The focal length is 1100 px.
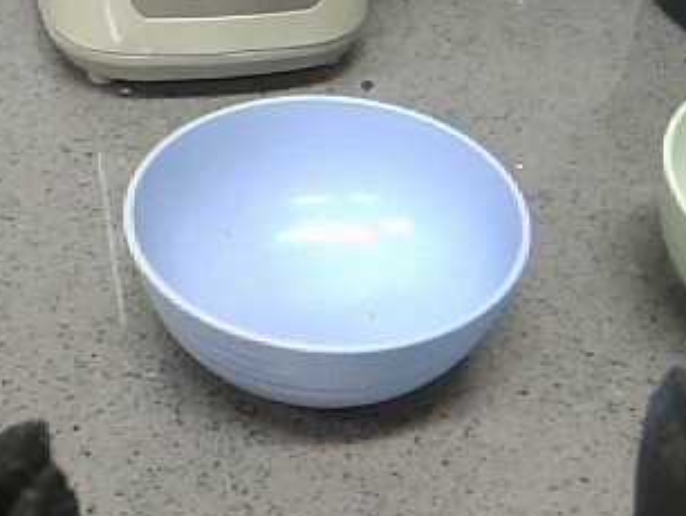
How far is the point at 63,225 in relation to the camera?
43.4 cm

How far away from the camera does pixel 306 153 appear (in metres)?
0.415

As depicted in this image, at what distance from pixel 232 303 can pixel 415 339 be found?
0.097 metres

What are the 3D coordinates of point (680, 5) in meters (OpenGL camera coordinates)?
(0.179, 0.134, -0.583)

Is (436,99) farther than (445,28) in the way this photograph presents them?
No

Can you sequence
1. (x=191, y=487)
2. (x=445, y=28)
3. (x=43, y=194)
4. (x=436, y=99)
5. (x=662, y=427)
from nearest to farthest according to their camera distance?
1. (x=662, y=427)
2. (x=191, y=487)
3. (x=43, y=194)
4. (x=436, y=99)
5. (x=445, y=28)

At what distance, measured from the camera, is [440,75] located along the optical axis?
21.07 inches

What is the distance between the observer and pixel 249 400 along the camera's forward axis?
1.220 ft

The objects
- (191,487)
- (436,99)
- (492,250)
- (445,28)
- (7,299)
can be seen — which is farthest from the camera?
(445,28)

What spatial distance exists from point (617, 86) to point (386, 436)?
0.255 meters

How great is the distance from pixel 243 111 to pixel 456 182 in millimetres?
81

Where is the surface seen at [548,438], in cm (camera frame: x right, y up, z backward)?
(6.8, -6.0, -36.6)

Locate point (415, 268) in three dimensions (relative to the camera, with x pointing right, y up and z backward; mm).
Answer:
(27, -4, -405)

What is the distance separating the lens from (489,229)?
15.02 inches

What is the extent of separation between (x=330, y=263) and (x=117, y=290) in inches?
3.09

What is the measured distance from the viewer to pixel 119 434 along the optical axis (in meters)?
0.357

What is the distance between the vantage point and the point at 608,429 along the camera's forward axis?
37.0 centimetres

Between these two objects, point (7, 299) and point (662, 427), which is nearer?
point (662, 427)

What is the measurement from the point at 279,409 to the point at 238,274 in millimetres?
57

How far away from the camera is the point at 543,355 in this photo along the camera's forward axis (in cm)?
39.5

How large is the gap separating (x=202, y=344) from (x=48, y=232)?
0.127 m

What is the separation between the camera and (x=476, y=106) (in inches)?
20.28

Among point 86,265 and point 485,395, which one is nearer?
point 485,395
